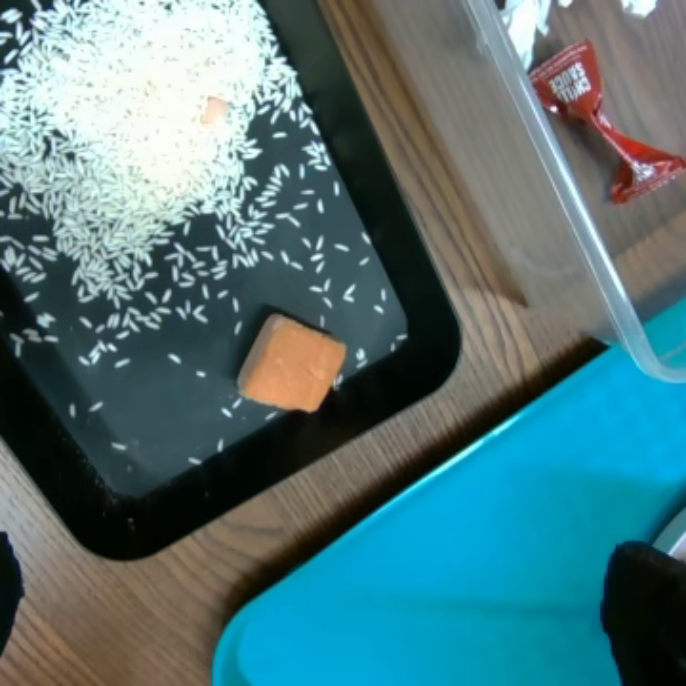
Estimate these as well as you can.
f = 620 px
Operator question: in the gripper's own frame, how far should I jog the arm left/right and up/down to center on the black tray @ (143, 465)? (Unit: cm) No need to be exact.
left by 8 and down by 11
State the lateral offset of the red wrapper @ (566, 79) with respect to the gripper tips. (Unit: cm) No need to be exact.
right by 11
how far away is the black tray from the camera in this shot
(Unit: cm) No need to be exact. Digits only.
29
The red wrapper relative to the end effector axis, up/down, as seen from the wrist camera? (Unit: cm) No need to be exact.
up by 6
